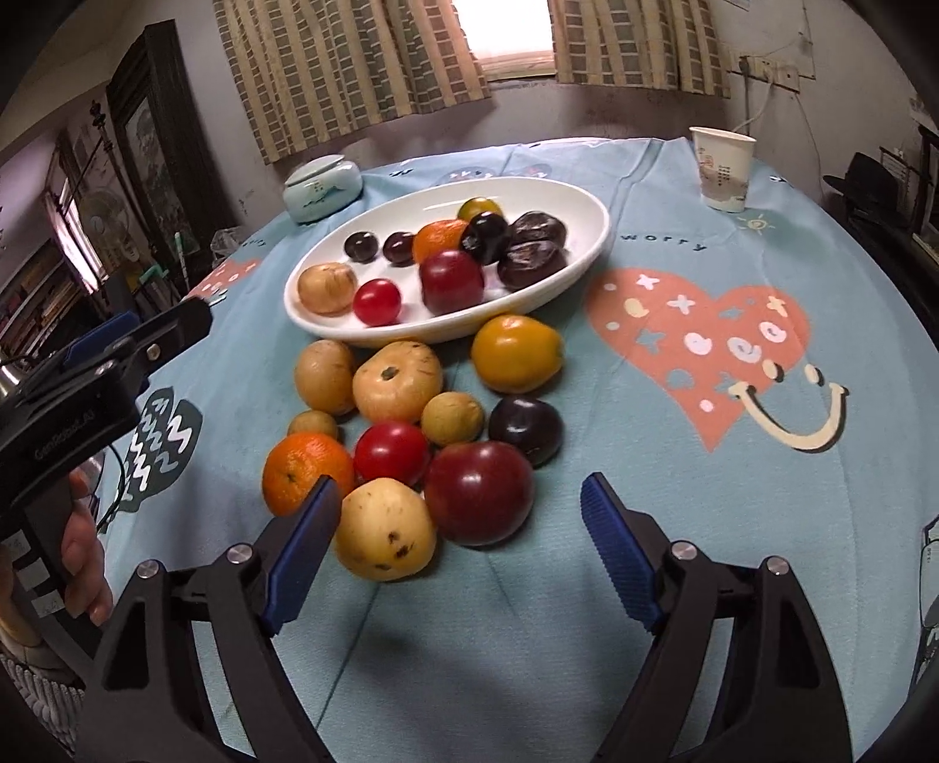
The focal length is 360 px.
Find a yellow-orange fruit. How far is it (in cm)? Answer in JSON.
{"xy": [517, 353], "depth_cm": 15.9}
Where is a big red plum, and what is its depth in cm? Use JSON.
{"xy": [479, 493], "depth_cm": 11.3}
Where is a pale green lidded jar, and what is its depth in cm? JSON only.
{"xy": [321, 185], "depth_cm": 46.4}
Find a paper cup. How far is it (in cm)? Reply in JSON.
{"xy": [722, 171], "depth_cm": 24.0}
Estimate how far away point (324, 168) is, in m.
0.462
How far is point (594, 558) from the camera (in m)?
0.116
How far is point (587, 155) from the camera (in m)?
0.424
